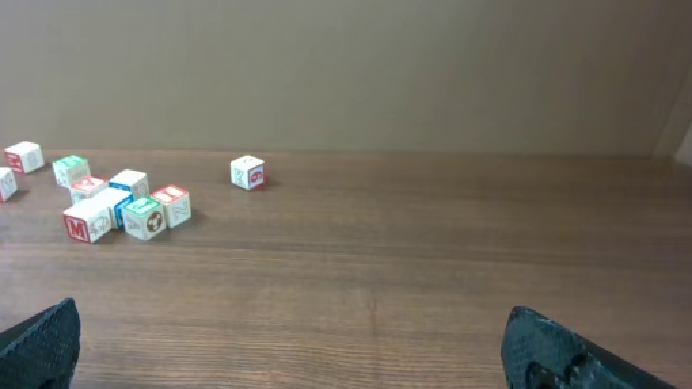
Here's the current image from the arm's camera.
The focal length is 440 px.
In the camera's view, shifting the gripper which way, right or left, would narrow the sideways gap to the red drawing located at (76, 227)? Answer: left
In an image editor, if I drag the red drawing horizontally until it overlaps the gripper, which direction, right or left, do I drag? Answer: right
